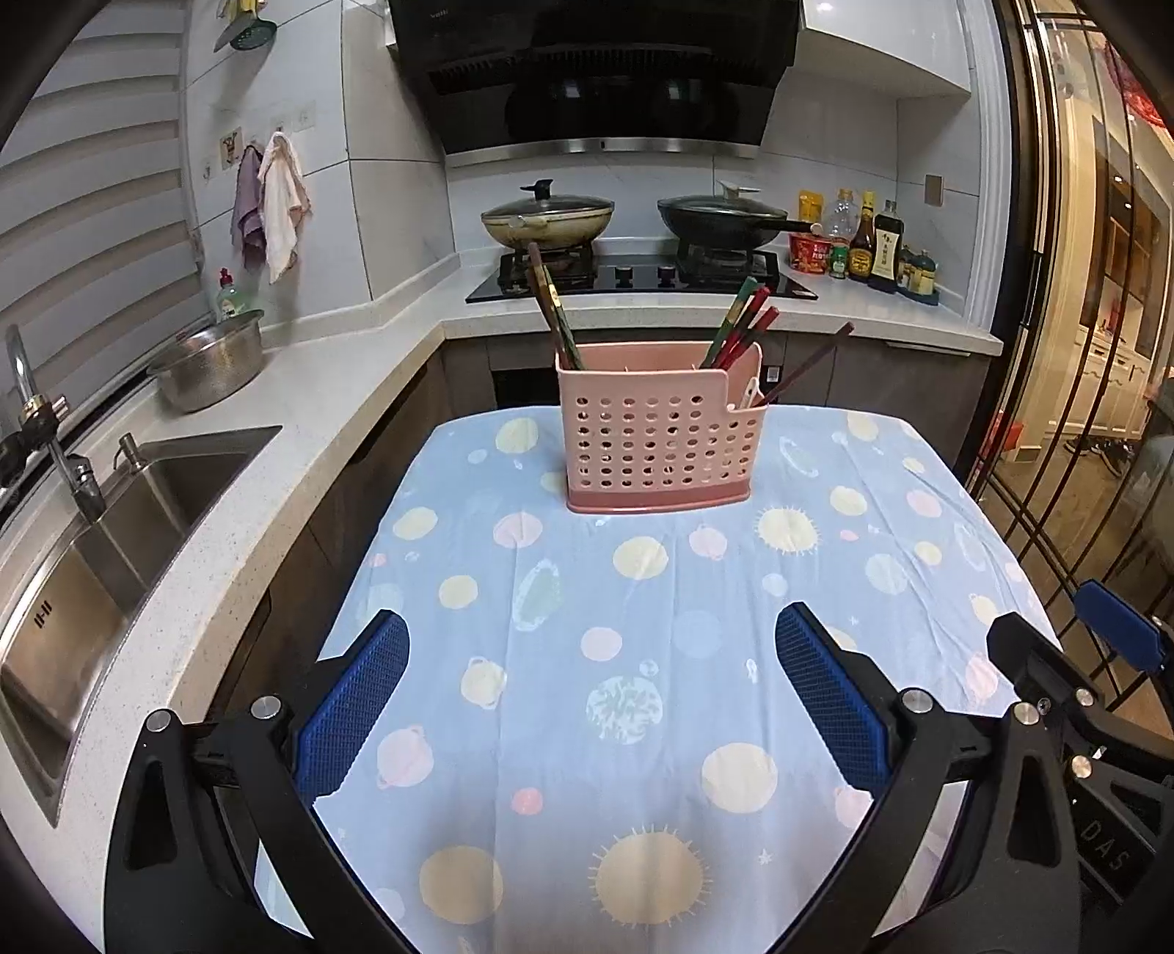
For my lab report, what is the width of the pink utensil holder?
7.0 inches
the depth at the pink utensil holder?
15.0 inches
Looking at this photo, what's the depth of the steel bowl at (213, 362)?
22.6 inches
